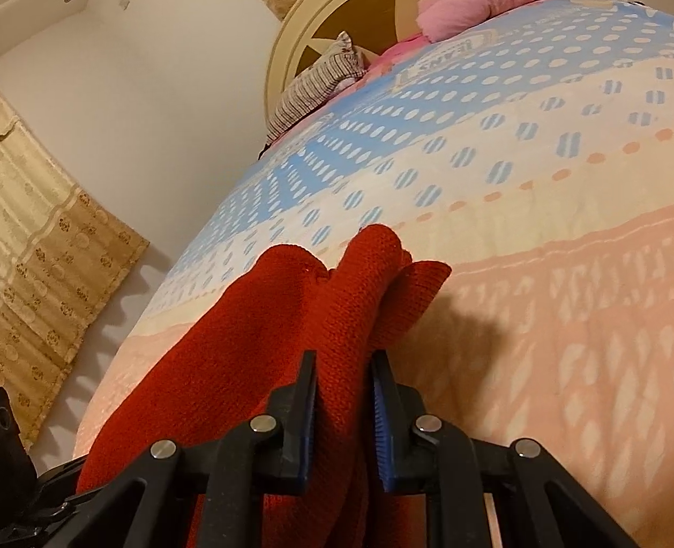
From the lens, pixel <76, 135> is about 1447 millimeters away.
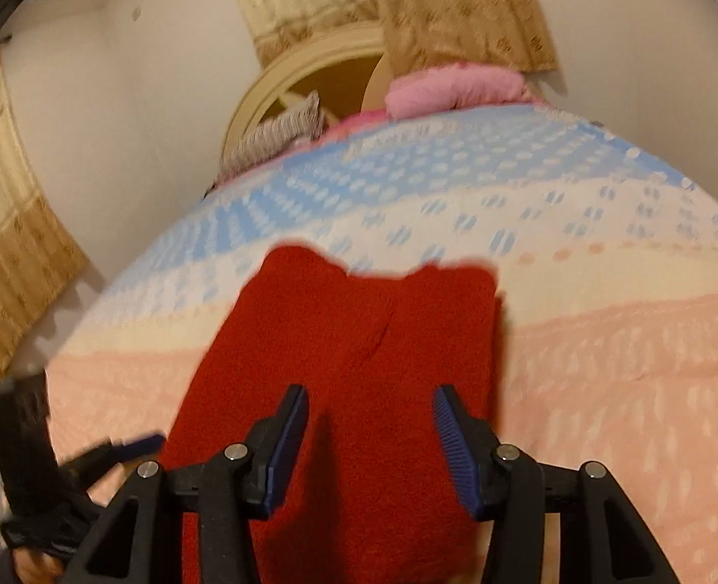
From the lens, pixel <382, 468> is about 122 millimeters away.
